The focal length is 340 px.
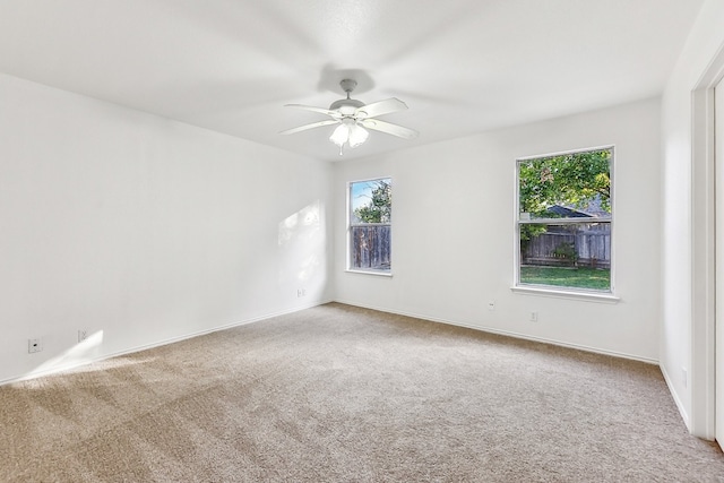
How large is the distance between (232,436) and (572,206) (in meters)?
3.80

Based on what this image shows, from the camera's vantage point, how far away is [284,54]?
7.82 feet

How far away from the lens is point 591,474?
1.72 meters

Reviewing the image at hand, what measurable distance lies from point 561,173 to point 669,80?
1.18 meters

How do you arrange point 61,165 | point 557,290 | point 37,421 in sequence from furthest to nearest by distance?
point 557,290, point 61,165, point 37,421

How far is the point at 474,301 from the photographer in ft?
14.2

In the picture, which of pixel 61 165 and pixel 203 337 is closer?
pixel 61 165

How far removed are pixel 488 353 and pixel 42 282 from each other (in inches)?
163

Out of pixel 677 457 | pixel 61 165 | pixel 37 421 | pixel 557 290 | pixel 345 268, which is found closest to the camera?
pixel 677 457

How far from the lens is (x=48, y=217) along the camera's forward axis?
294 cm

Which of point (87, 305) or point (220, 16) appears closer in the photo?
point (220, 16)

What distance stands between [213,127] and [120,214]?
140 centimetres

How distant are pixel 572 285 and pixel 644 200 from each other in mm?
1067

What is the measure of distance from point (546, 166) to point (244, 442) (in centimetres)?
389

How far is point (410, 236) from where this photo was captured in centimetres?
497

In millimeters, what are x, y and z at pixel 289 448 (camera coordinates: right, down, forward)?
(-414, 1173, 1935)

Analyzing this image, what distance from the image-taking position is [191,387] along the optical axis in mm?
2688

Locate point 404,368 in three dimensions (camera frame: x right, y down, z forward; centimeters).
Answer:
(39, 115, 311)

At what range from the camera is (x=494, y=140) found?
4.13 m

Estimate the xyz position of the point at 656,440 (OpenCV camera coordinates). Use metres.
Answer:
(1.73, 1.17, 2.01)

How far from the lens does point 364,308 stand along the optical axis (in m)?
5.45

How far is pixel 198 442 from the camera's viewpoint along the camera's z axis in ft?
6.47

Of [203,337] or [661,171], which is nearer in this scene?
[661,171]
